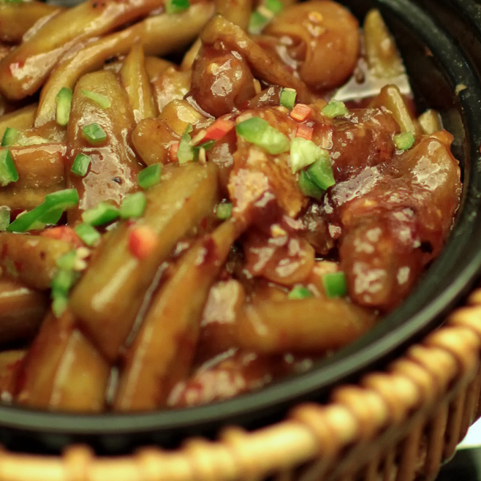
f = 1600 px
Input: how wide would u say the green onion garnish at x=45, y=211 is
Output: About 0.6 cm across.
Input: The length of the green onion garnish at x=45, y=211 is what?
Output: Maybe 1.9 cm.
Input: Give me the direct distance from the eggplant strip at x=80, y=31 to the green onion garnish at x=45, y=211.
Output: Estimated: 6.8 cm.
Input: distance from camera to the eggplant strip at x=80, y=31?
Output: It's roughly 44.3 cm from the lens.
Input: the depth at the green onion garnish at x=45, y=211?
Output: Its depth is about 39.5 cm.
